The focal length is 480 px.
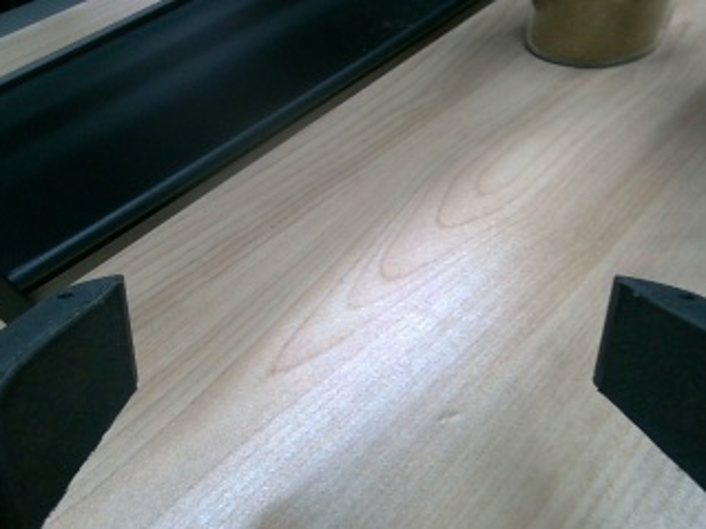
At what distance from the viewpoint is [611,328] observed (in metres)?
0.10

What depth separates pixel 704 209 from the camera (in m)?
0.22

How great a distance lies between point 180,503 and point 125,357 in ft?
0.30

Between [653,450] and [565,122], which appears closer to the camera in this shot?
[653,450]

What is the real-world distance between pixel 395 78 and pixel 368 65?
0.79 inches

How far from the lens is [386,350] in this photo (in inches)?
7.25

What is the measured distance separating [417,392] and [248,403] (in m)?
0.06

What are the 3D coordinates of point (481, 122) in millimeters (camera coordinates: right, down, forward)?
(72, -80, 278)

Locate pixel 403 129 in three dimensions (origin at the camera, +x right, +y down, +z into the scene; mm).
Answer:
(29, -78, 282)

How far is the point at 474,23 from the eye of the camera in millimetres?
362

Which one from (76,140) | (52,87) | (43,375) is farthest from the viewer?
(52,87)

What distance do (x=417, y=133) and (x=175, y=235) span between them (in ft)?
0.48

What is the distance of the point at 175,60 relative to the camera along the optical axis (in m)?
0.36

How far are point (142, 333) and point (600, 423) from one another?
6.91 inches

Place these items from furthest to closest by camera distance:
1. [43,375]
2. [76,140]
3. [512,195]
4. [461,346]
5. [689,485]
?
[76,140] → [512,195] → [461,346] → [689,485] → [43,375]

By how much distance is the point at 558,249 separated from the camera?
0.21 metres

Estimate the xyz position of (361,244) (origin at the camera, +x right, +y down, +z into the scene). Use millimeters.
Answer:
(4, -9, 223)

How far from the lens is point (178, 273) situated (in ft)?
0.73

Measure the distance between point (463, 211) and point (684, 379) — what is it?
0.517 feet

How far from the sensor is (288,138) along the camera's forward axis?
0.946 ft

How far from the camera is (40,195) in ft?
0.84

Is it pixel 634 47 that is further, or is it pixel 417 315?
pixel 634 47
